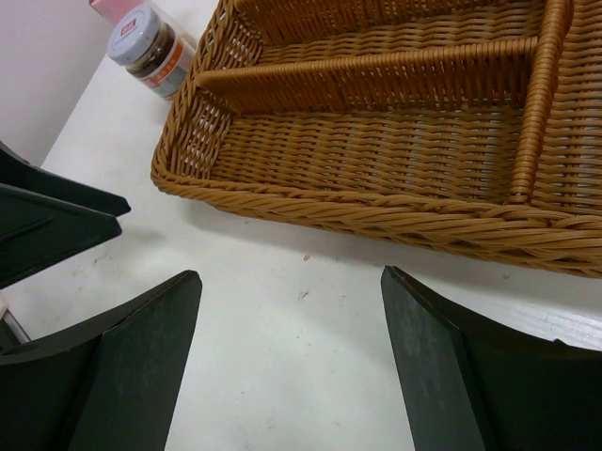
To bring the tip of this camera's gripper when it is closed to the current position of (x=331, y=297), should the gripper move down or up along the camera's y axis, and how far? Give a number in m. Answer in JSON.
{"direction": "down", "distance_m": 0.027}

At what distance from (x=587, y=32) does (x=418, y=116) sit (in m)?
0.101

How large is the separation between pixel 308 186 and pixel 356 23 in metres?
0.149

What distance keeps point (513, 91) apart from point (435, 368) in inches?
7.28

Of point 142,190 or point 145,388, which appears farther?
point 142,190

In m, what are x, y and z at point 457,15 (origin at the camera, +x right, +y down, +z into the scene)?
(0.113, -0.155, 0.266)

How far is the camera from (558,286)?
187 millimetres

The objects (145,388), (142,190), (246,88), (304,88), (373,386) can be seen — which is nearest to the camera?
(145,388)

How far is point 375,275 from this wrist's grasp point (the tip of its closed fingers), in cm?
10.5

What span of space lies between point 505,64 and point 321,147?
13.4 cm

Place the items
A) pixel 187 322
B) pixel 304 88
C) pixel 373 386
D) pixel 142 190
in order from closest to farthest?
pixel 187 322 → pixel 373 386 → pixel 304 88 → pixel 142 190

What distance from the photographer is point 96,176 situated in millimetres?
476

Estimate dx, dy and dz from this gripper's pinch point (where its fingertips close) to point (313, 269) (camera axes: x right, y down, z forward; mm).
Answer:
(13, 9, 115)

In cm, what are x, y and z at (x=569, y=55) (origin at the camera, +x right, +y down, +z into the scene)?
(15.4, -10.0, 21.0)

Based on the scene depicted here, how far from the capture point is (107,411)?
3.13 inches

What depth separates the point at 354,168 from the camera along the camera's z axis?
265mm

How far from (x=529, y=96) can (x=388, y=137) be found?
10.3 centimetres

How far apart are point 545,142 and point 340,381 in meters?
0.182

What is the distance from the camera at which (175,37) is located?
353mm

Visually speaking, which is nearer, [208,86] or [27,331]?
[208,86]

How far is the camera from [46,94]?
1.996 feet

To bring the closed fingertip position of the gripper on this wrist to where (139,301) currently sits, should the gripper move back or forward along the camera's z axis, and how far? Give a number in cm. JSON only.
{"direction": "back", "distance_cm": 4.2}

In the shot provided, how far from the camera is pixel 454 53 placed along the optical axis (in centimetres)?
20.1

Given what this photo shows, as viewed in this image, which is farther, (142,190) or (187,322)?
(142,190)

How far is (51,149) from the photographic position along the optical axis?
584 millimetres

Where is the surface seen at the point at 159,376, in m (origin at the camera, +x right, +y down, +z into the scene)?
(-0.042, 0.043, 0.107)

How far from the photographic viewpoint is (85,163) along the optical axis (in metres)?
0.503
